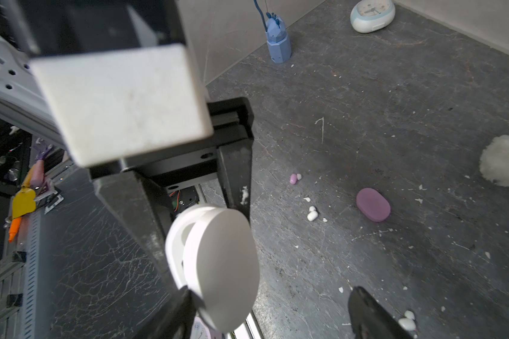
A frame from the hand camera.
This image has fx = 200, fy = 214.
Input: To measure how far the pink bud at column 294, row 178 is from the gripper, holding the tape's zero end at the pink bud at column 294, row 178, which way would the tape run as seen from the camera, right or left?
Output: left
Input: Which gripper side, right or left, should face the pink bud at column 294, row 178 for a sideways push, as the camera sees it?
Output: right
